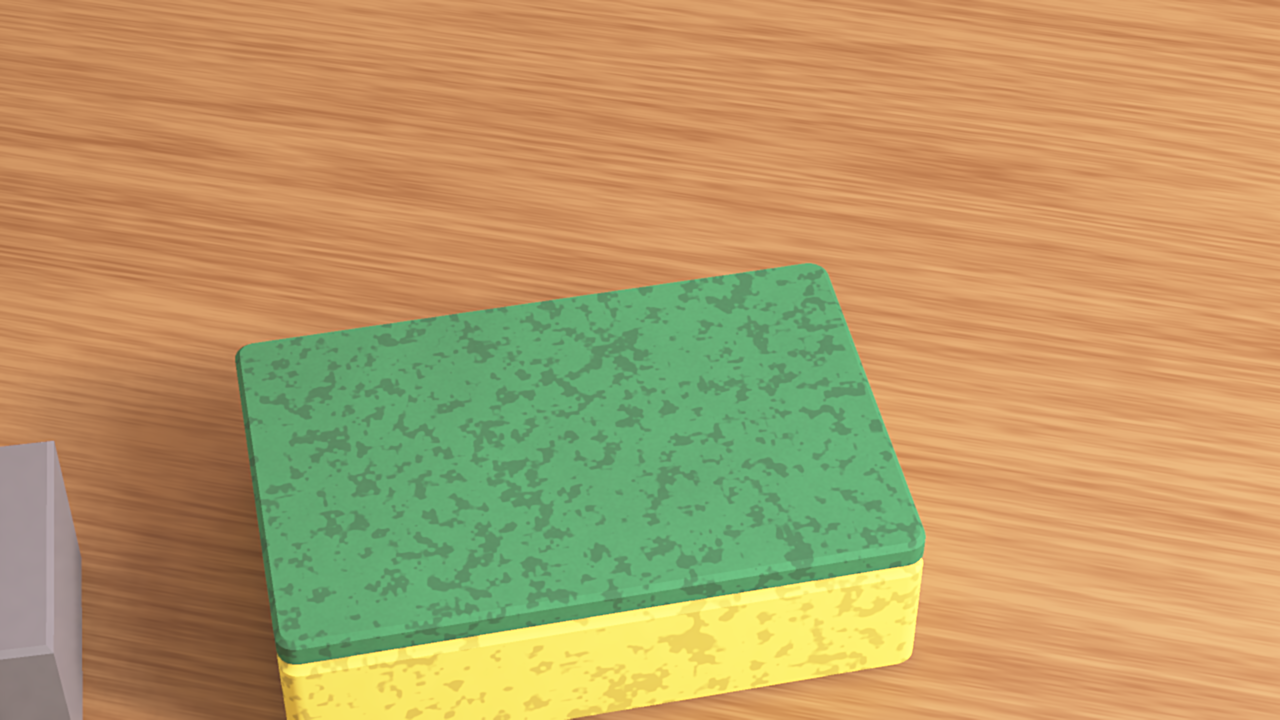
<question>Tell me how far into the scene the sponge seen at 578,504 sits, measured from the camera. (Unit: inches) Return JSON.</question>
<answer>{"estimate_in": 17.6}</answer>
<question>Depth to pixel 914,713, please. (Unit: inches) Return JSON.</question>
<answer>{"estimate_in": 18.0}</answer>
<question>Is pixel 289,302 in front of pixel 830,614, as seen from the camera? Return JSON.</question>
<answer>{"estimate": false}</answer>
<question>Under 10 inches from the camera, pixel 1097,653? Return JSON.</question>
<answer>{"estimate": false}</answer>
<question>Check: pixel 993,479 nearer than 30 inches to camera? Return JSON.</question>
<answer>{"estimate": true}</answer>
